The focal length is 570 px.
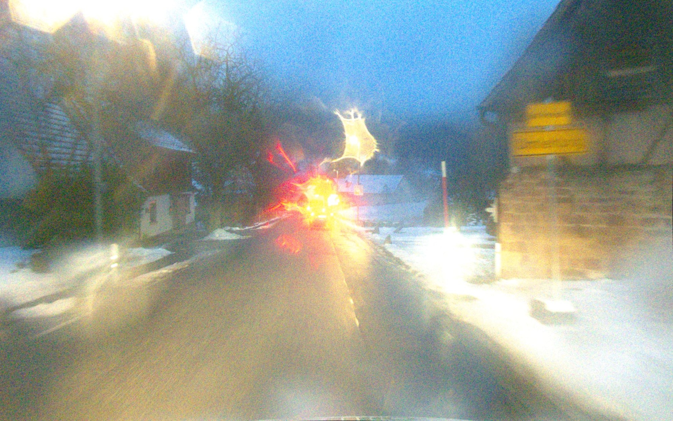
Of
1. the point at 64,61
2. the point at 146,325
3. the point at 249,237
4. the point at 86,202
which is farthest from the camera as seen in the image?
the point at 249,237

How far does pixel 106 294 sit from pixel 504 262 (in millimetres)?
8409

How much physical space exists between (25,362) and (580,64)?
10824mm

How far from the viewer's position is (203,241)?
1112 inches

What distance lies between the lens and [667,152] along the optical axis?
10648 mm

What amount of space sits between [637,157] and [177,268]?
11.1 m

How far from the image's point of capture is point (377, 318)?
818 cm

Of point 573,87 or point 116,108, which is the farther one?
point 116,108

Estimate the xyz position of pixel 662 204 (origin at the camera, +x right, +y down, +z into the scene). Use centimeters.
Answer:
(605, -5, 1069)

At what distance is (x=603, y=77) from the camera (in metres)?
11.3

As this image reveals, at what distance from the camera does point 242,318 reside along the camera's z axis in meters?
8.17

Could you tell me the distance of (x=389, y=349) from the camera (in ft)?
21.1

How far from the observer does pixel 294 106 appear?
97.5ft

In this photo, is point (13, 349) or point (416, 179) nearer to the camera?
point (13, 349)

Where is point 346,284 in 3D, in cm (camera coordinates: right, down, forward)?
(9, 153, 1175)

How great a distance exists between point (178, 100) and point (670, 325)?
12991mm

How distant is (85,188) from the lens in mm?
16033

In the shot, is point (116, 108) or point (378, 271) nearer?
point (378, 271)

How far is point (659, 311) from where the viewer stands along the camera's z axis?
7845mm

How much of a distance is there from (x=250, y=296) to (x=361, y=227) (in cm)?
2760

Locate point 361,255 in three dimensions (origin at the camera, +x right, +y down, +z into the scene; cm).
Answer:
(63, 151, 1847)

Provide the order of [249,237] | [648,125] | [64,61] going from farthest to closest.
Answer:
[249,237], [64,61], [648,125]

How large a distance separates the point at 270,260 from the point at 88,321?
8.22 m
